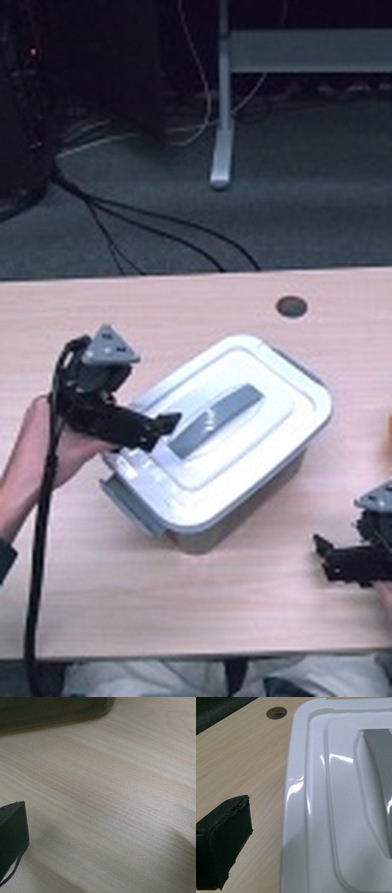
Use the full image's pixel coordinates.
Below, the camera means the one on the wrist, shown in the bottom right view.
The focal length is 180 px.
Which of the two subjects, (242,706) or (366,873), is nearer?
(366,873)

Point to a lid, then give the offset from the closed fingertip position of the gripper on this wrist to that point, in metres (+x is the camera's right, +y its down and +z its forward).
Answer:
(334, 779), offset (0.014, -0.021, 0.038)

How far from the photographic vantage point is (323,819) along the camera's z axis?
0.439 ft

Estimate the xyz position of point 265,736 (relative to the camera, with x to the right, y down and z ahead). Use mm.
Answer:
(-59, -124, 384)

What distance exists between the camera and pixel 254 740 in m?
0.38

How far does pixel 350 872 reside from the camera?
113 mm

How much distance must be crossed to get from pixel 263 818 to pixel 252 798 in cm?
4.3

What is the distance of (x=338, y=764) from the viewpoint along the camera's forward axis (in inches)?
6.19

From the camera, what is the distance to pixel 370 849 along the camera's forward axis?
117mm

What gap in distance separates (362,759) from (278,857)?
0.17 m

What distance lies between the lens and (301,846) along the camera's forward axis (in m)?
0.12

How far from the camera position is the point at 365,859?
0.12 meters

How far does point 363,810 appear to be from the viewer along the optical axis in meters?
0.13

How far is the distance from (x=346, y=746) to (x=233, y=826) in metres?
0.13

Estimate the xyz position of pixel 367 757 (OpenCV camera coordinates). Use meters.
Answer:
(0.067, -0.034, 0.154)

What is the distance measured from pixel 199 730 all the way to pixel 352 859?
5.437ft

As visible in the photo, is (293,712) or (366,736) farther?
(293,712)

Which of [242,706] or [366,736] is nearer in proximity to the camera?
[366,736]
